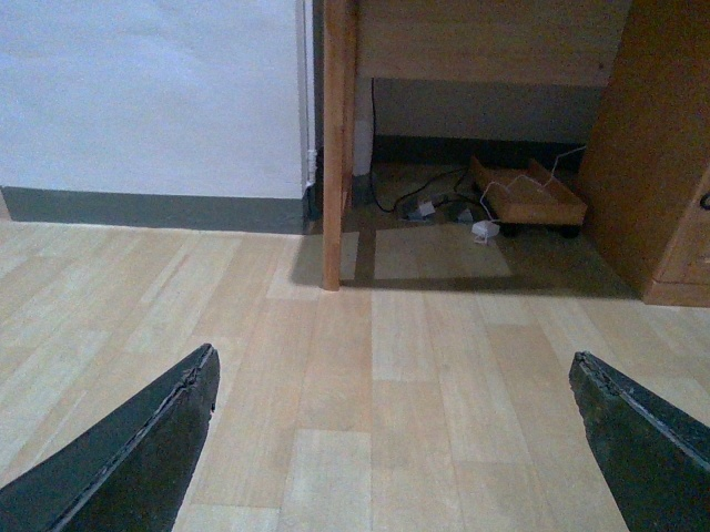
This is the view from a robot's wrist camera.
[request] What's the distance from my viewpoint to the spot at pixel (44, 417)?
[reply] Around 707 millimetres.
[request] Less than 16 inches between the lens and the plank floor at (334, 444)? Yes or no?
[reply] no
